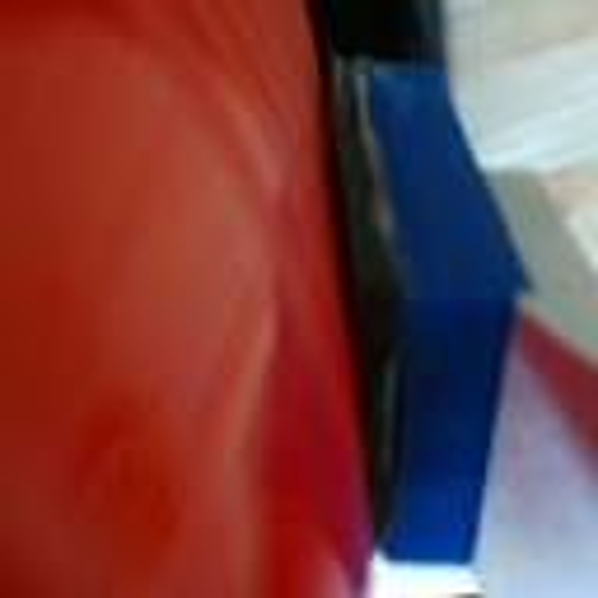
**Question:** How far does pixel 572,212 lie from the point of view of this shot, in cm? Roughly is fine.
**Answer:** 46 centimetres

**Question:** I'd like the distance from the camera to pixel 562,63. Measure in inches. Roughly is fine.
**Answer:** 16 inches

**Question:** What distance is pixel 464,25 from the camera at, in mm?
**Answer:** 399 millimetres

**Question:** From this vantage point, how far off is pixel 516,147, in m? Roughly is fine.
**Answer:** 0.44 metres

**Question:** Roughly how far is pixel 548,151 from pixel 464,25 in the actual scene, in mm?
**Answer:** 102 millimetres

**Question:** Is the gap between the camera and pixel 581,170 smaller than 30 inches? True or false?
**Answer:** True

